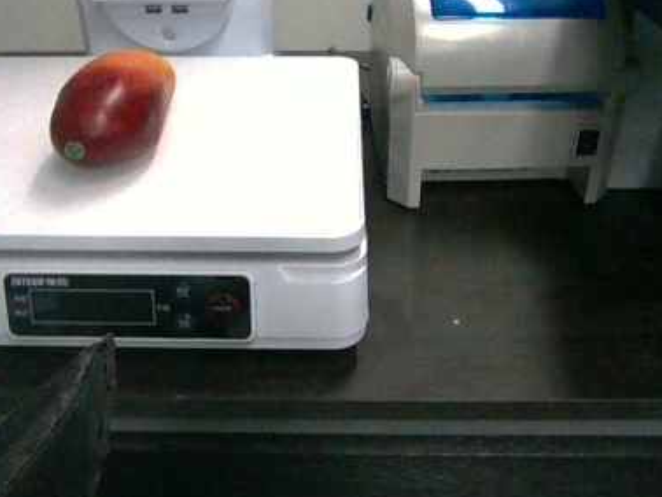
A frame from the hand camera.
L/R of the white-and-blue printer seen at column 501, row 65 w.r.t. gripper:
right
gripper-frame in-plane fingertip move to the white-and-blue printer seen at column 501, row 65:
right by 10.6 cm, down by 9.7 cm
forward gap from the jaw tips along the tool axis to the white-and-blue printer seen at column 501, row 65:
40.7 cm
